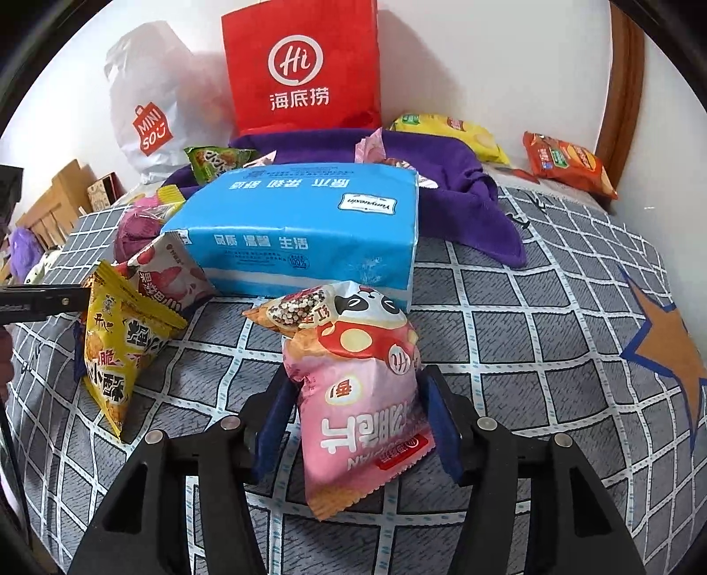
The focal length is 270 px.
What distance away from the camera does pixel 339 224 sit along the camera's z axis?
120 mm

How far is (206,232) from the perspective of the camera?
128mm

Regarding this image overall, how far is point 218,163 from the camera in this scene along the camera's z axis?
24.8 cm

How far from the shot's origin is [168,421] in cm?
10.5

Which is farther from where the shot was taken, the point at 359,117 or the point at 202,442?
the point at 359,117

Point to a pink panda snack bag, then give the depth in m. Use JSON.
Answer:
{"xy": [363, 398], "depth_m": 0.086}

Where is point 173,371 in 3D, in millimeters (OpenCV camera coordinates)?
(-109, 41, 128)

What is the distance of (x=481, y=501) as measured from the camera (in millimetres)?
44

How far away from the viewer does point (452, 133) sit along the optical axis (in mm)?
326

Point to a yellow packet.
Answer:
[119, 354]

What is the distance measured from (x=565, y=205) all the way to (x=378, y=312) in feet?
1.00

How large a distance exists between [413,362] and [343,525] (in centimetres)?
7.1

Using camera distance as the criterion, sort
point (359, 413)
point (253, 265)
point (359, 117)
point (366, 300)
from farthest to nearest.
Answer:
point (359, 117), point (253, 265), point (366, 300), point (359, 413)

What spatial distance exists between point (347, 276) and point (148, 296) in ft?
0.38

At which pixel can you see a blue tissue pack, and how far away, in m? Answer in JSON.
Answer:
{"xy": [301, 221], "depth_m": 0.123}

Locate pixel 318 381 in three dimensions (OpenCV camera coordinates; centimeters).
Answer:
(-1.4, 2.8, 9.1)

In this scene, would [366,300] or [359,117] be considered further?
[359,117]

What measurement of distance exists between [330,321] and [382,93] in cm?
45.8

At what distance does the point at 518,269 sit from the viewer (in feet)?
0.58

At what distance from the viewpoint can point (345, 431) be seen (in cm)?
8.1
